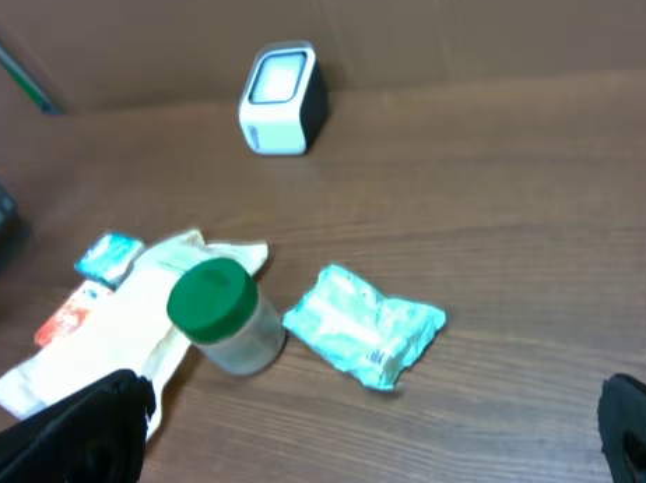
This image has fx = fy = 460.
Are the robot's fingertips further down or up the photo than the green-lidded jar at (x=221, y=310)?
Down

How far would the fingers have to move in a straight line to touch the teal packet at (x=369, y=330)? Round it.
27 centimeters

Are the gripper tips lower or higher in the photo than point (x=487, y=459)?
Higher

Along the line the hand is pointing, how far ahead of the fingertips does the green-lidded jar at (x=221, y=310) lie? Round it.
20 centimeters

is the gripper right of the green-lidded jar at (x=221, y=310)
Yes

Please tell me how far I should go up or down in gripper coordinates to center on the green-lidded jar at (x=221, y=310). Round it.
Down: 12 centimeters

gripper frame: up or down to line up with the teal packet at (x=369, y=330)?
Down

